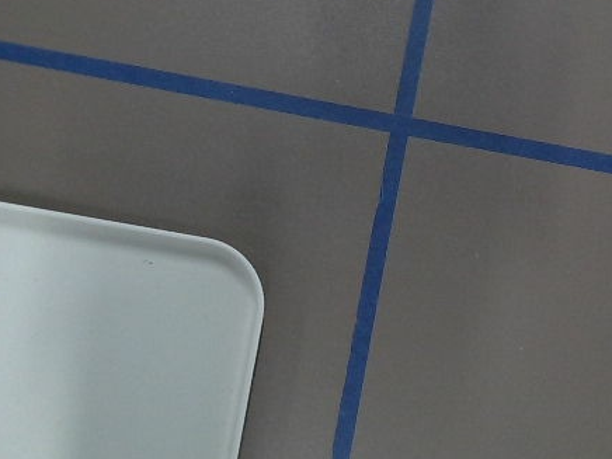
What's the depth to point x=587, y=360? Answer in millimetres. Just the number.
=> 342
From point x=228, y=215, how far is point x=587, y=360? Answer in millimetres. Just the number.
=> 211
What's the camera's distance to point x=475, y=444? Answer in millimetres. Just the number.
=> 339
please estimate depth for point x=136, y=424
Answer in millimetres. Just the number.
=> 341
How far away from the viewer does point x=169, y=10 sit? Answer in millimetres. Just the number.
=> 363
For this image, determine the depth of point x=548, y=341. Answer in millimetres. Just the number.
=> 343
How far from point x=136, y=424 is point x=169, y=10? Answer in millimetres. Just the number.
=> 222
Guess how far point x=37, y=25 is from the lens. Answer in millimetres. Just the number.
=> 364
